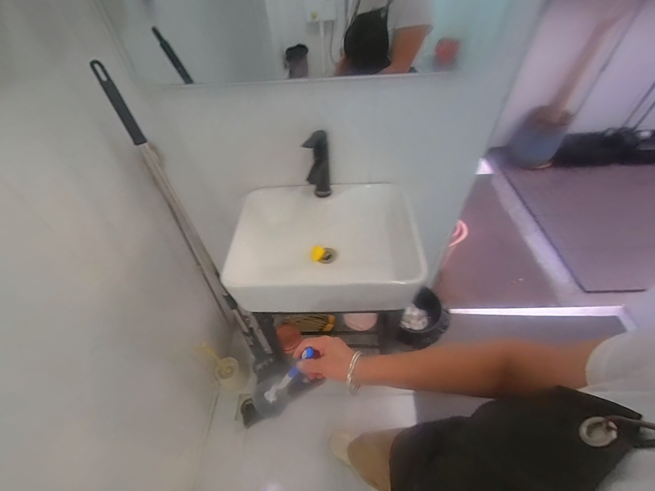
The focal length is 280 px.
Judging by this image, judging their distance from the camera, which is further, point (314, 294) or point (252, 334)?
point (252, 334)

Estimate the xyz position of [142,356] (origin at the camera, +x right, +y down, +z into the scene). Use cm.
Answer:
(-66.9, 40.4, 103.3)

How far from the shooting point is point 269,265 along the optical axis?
2.853 ft

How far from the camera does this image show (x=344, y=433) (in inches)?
48.75

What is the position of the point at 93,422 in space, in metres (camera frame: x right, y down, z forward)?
(-0.695, 0.528, 0.848)

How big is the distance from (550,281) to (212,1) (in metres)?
2.319

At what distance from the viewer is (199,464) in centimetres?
112.6

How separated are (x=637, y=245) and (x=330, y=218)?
1.928 m

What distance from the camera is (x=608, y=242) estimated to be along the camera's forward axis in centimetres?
168.1

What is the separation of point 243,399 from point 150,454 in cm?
46.0

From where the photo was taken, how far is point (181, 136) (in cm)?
84.2

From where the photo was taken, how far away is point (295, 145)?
92.9 cm

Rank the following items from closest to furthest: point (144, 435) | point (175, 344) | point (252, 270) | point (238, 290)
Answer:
point (238, 290) < point (252, 270) < point (144, 435) < point (175, 344)

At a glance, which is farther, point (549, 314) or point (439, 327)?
point (549, 314)

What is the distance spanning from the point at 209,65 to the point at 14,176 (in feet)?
4.789

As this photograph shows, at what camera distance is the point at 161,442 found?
1030 millimetres

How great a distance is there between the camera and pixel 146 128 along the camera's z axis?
0.789m

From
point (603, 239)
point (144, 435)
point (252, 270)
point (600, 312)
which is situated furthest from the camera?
point (603, 239)

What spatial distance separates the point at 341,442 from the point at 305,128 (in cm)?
126.4

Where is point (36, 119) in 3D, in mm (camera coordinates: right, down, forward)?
(-590, -256, 578)

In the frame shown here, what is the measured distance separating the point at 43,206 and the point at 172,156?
34.8 cm

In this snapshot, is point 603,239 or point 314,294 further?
point 603,239

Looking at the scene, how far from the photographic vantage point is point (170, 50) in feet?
2.476
